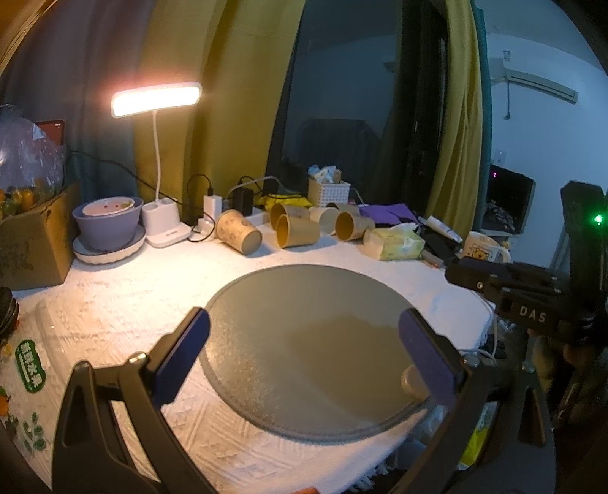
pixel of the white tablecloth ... [132, 304]
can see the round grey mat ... Yes
